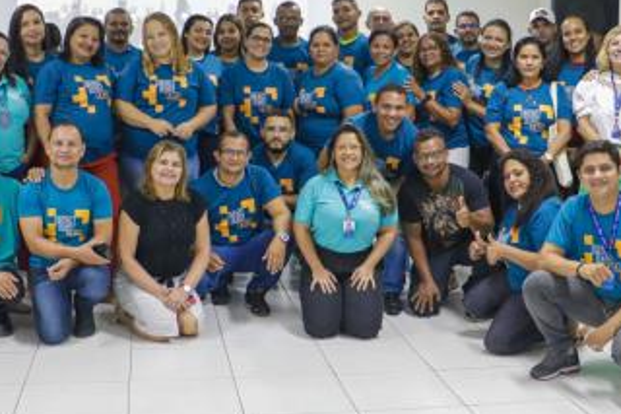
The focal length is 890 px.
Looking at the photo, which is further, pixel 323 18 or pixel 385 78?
pixel 323 18

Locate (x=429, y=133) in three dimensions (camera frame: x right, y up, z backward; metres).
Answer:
(0.58, 0.36, -4.39)

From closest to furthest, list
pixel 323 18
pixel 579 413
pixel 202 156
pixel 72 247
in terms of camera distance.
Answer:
1. pixel 579 413
2. pixel 72 247
3. pixel 202 156
4. pixel 323 18

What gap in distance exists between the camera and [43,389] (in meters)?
3.44

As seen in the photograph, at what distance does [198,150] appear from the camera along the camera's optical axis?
503 centimetres

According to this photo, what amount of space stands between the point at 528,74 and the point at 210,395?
243cm

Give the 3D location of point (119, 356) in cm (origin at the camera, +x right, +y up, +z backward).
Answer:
(-82, -64, -385)

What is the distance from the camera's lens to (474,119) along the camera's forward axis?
16.8ft

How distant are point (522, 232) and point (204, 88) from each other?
177 cm

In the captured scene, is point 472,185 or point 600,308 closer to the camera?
point 600,308

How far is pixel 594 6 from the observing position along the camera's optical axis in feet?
24.1

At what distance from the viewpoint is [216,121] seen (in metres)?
4.87

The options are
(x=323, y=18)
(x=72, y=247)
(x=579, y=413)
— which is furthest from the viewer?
(x=323, y=18)

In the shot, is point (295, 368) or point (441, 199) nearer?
point (295, 368)

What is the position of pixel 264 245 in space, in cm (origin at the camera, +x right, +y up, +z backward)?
(-23, -19, -452)

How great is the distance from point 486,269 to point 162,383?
5.81ft

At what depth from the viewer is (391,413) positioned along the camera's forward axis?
10.8 ft

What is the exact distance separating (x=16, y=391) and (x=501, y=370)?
1.95m

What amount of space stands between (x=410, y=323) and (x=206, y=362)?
3.71ft

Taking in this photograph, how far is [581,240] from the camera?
141 inches

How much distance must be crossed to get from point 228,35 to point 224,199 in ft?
3.71

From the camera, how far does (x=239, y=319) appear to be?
174 inches

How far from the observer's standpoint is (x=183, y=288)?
4044 mm
